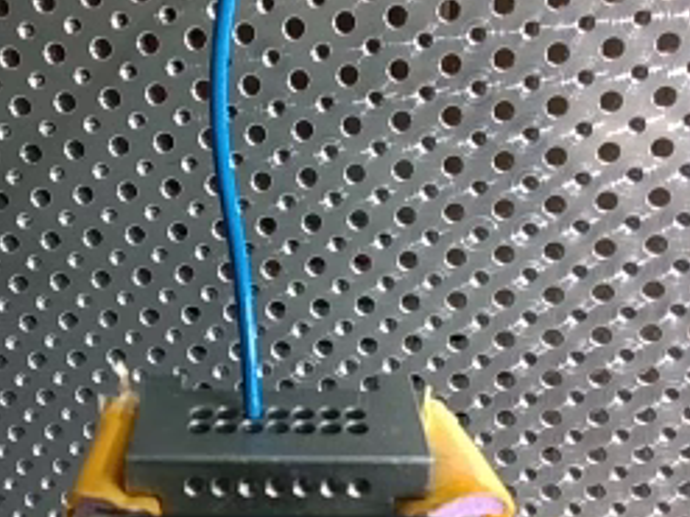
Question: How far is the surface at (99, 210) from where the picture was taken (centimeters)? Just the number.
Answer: 36.7

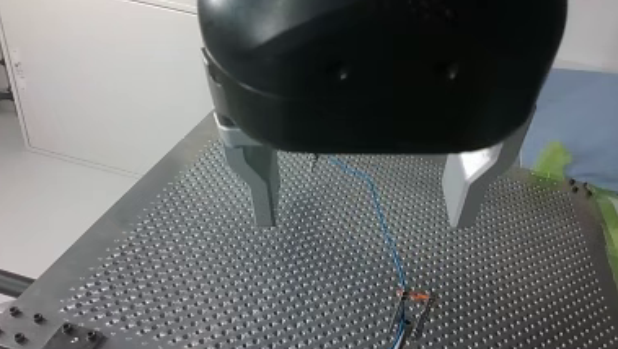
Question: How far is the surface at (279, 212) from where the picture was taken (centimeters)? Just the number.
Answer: 81.7

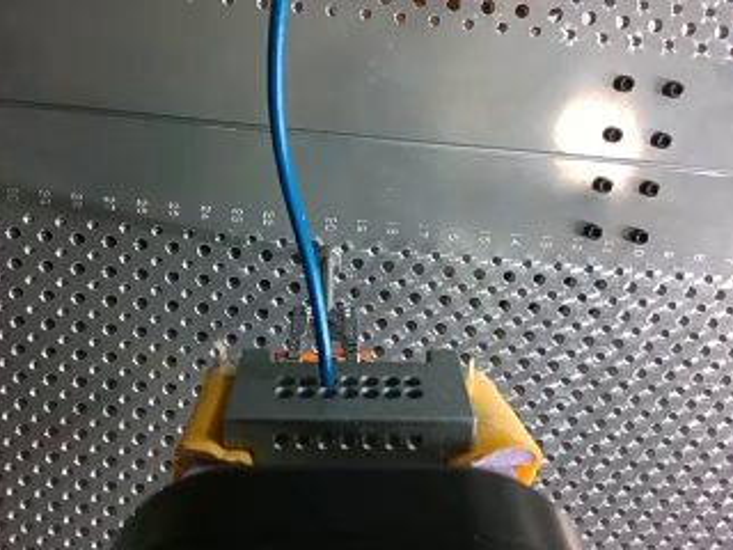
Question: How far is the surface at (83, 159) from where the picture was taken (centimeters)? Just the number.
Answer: 42.1

